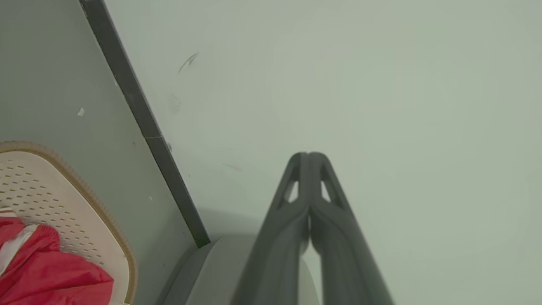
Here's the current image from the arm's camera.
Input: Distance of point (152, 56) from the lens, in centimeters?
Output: 60.6 cm.
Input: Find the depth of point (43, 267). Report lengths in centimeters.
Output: 41.9 cm.
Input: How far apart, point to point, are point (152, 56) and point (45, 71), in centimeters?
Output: 16.9 cm.
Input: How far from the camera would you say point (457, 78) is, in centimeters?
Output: 49.9 cm.
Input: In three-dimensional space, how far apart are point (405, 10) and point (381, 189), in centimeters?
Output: 37.8 cm.
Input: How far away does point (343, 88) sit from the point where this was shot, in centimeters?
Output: 56.0 cm.
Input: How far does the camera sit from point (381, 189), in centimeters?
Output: 67.0 cm.
